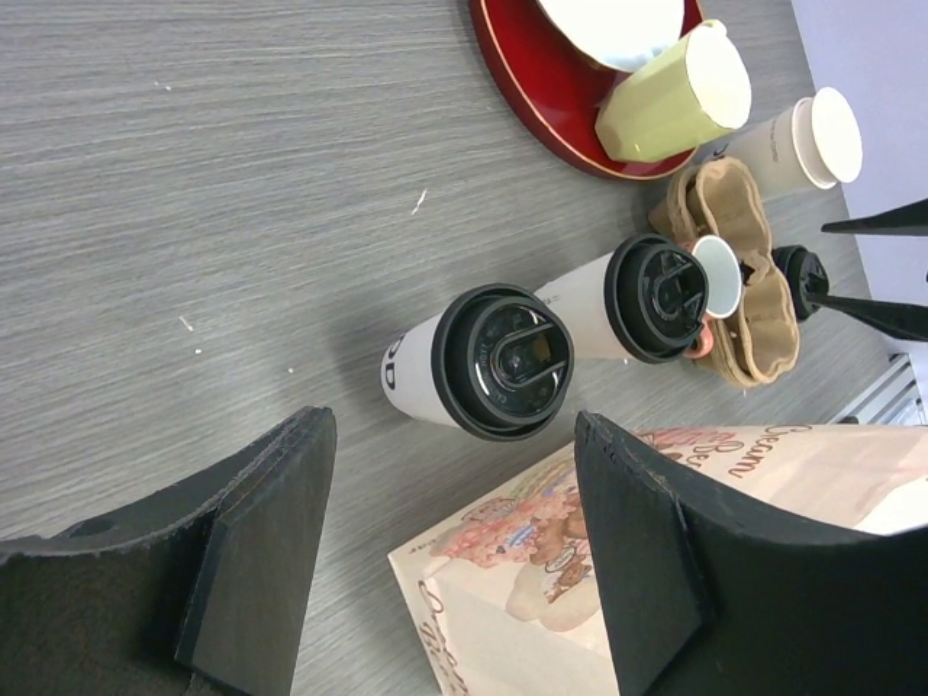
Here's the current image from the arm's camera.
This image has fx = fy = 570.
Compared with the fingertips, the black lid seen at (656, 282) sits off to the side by 13.1 cm right.
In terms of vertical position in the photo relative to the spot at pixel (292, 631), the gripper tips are further up.
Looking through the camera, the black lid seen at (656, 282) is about 37.5 cm away.
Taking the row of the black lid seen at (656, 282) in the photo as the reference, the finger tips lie below it.
